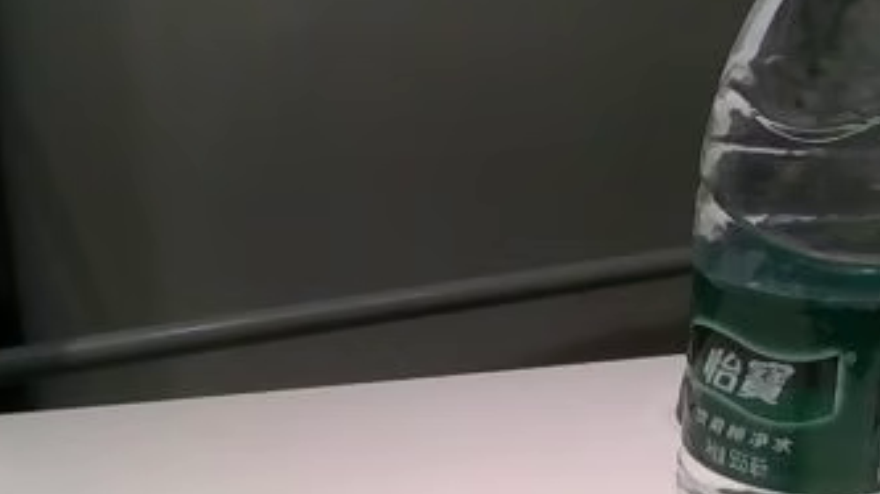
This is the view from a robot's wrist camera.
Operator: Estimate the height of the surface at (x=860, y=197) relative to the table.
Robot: Around 14 centimetres
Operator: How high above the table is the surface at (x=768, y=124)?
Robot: Around 16 centimetres
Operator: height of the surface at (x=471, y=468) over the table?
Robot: Around 0 centimetres
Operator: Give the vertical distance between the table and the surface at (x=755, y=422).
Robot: Around 8 centimetres
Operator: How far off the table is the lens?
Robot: Around 19 centimetres
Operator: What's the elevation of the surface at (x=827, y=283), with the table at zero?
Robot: Around 12 centimetres
